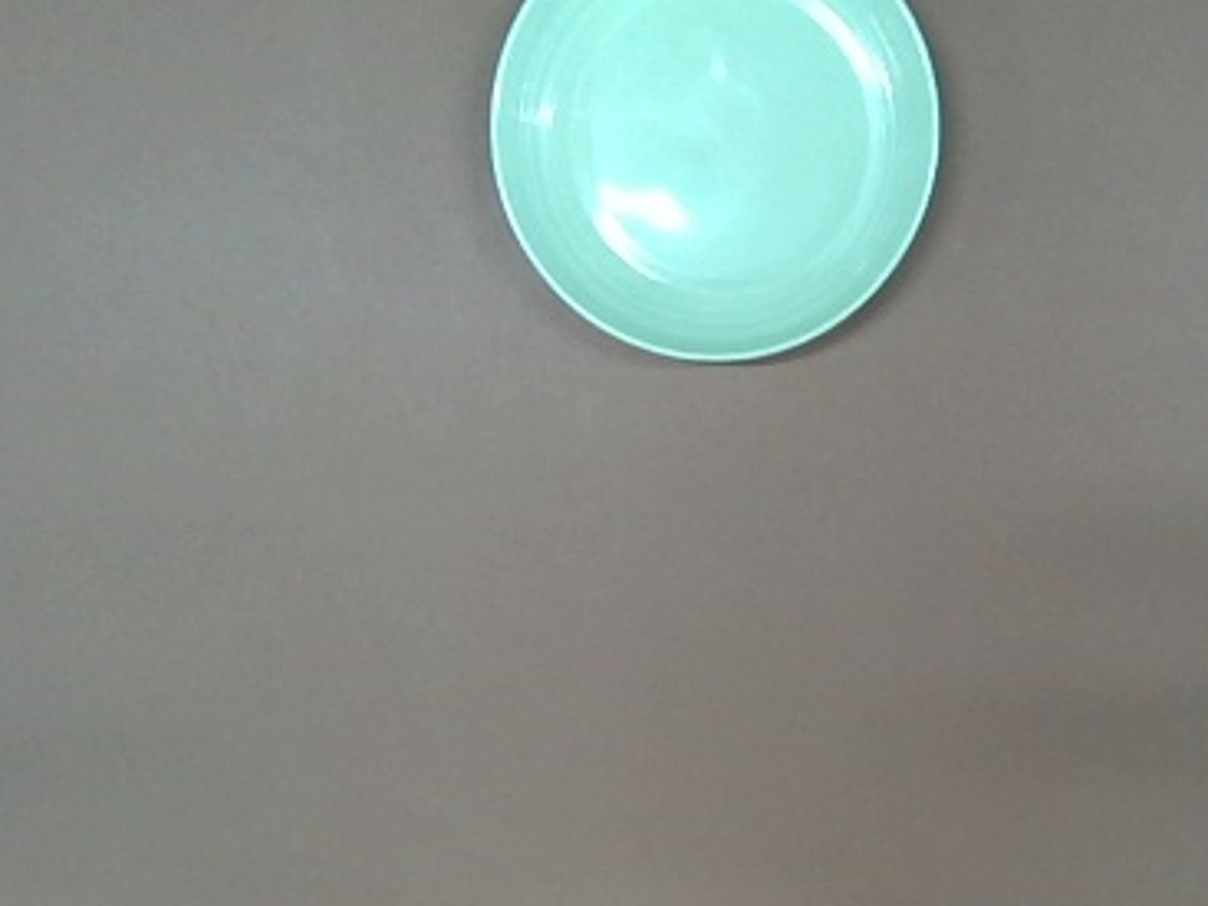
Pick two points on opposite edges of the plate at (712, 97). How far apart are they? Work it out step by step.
True size ≈ 20.0 cm
Edge pixels: (492, 128), (939, 128)
Size in the image = 939 - 492 = 447 px
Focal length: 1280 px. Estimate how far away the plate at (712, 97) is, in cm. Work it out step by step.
Depth = focal length × true size / size in the image = 1280 × 20.0 / 447 = 57.3 cm
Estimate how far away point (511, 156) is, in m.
0.57
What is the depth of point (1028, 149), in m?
0.59
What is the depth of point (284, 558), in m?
0.63
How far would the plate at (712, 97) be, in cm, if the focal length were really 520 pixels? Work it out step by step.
Depth = focal length × true size / size in the image = 520 × 20.0 / 447 = 23.3 cm
